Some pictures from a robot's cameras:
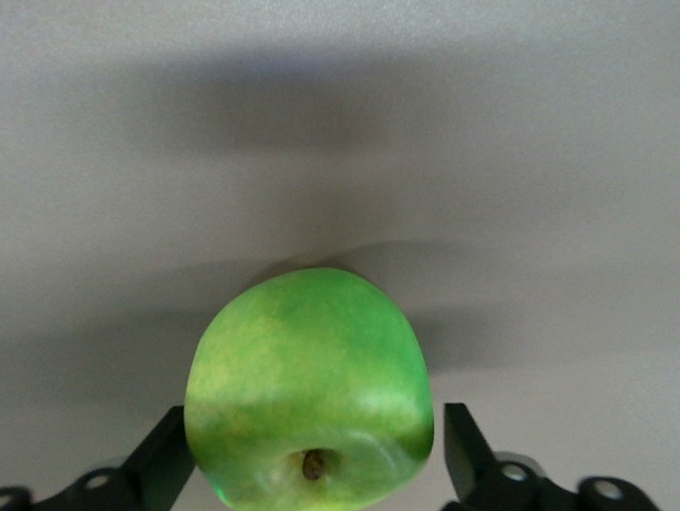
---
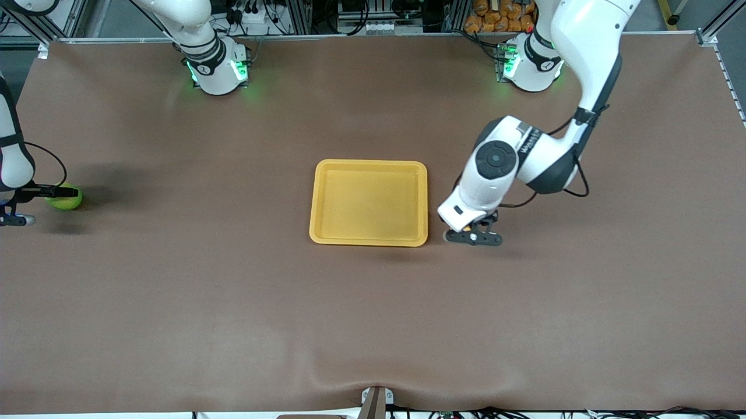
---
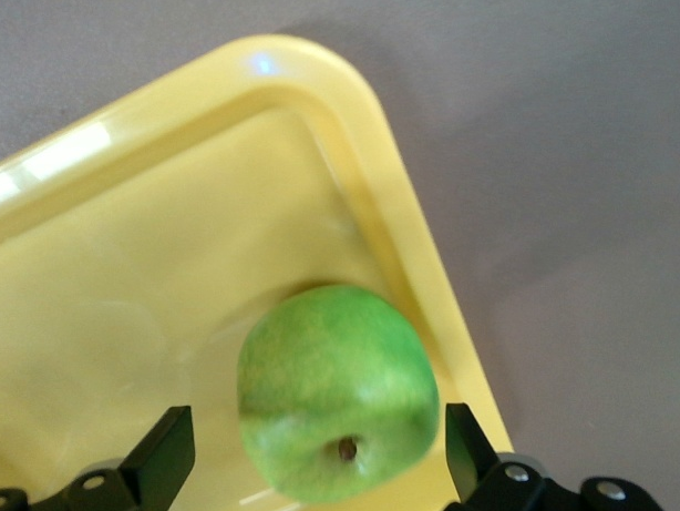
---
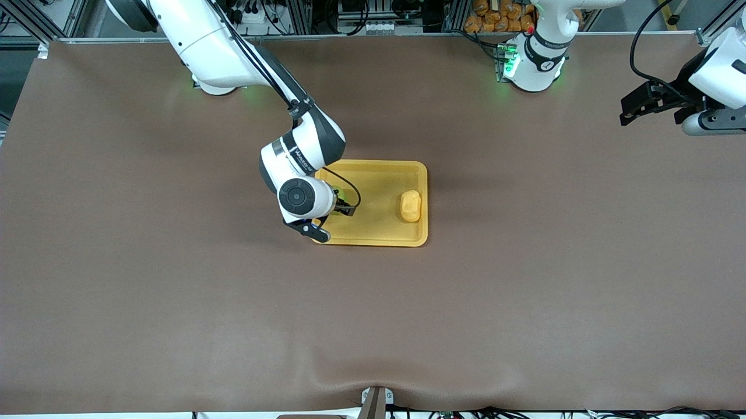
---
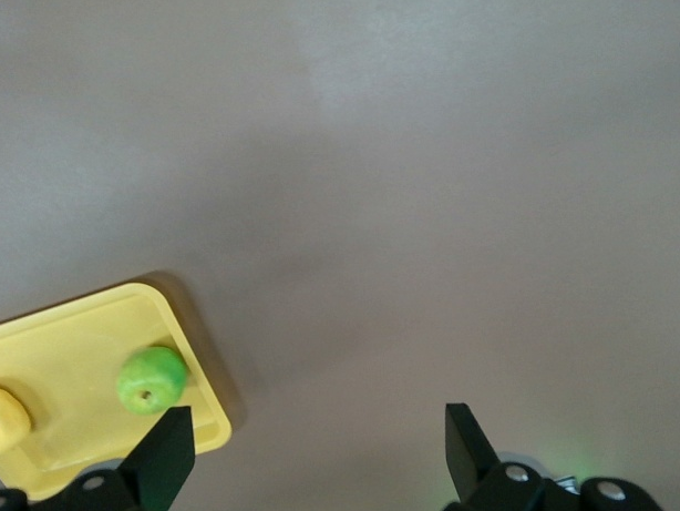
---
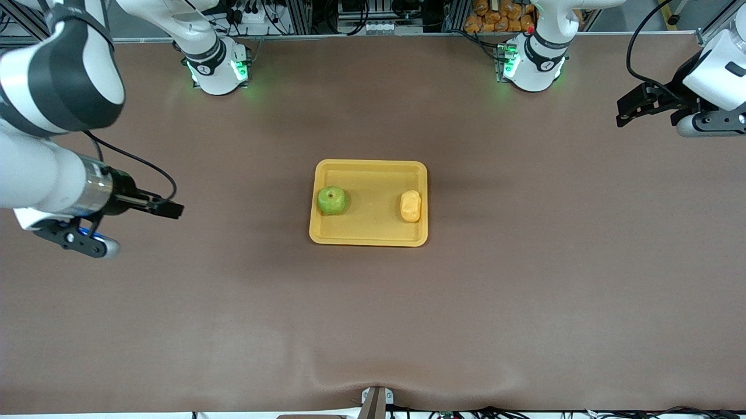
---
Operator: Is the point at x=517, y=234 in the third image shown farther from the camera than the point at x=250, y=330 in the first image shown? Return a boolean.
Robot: true
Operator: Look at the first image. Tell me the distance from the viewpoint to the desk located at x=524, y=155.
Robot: 14.8 centimetres
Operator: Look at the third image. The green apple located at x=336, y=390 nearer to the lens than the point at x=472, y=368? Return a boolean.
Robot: true
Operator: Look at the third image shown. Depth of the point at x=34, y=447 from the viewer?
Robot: 22.7 centimetres
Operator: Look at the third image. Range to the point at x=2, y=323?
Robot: 19.2 centimetres
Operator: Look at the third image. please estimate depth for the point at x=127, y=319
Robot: 19.6 centimetres
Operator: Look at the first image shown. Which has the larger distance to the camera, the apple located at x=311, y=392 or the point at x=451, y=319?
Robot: the point at x=451, y=319
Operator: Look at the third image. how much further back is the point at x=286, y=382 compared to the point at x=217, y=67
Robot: 2.6 centimetres
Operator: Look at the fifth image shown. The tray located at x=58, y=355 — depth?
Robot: 57.8 centimetres
